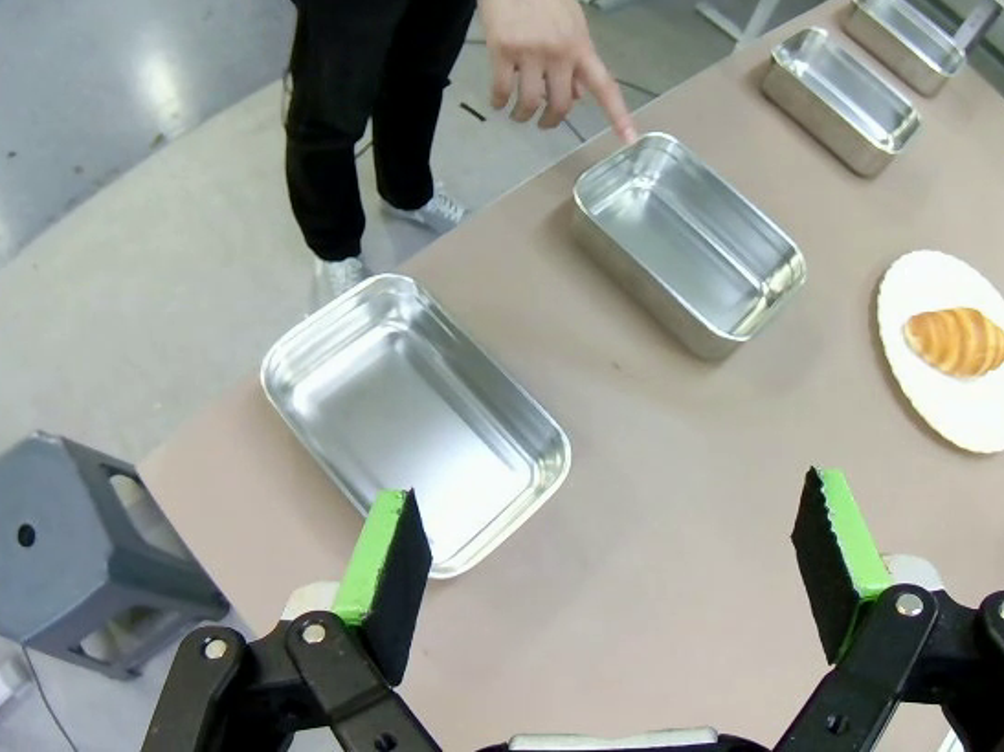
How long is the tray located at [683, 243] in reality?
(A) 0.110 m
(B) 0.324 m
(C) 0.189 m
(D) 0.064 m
C
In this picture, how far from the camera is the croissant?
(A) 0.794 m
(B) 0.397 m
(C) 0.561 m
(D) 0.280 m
C
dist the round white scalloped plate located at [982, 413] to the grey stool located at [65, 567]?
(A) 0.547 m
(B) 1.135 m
B
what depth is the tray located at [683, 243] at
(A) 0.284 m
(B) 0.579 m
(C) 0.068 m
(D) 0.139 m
B
